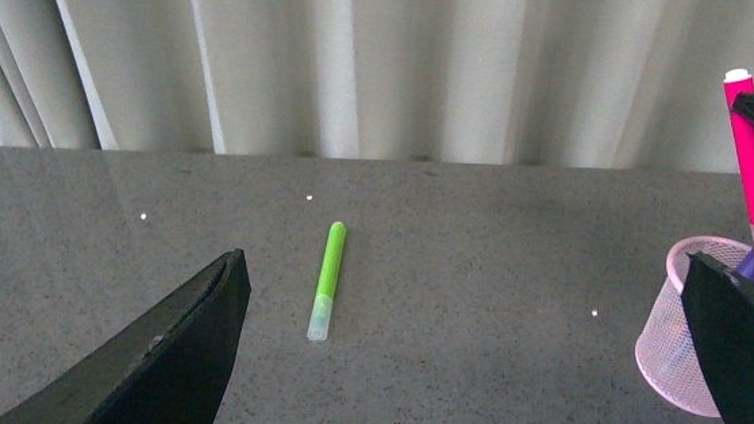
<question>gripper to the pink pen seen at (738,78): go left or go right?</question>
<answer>Right.</answer>
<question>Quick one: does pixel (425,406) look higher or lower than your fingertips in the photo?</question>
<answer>Lower.</answer>
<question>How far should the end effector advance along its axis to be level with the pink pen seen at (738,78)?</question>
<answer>5.6 inches.</answer>
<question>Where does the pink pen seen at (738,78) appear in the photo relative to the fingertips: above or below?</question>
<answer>Above.</answer>
